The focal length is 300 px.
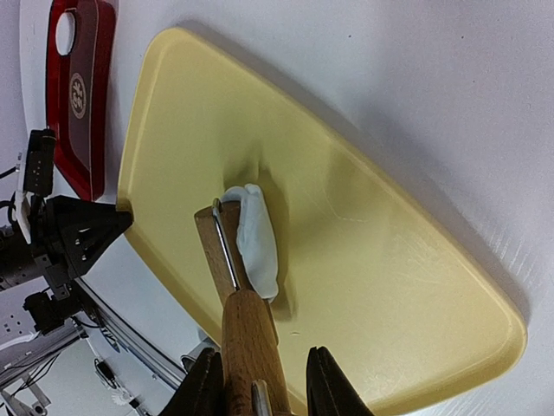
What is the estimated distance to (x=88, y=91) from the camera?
0.268 m

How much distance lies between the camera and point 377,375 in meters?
0.181

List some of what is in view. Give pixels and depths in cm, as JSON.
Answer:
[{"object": "dough", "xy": [258, 243], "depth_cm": 16.2}]

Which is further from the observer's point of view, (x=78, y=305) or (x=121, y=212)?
(x=78, y=305)

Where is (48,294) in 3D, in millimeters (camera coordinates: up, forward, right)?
(-238, 647, -616)

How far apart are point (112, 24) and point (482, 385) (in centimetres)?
39.5

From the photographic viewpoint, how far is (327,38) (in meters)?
0.126

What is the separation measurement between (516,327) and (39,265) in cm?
34.4

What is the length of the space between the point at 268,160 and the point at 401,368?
0.528ft

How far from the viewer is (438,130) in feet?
0.373

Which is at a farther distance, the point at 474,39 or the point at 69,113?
the point at 69,113

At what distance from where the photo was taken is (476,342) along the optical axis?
0.429ft

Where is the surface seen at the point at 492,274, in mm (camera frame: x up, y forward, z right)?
(-33, 118, 110)

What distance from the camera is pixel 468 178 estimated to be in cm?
11.3

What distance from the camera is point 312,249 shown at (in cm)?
17.4

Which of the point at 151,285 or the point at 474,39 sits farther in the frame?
the point at 151,285

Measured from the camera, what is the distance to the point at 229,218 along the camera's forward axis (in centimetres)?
16.3

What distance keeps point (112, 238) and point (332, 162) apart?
0.770 ft
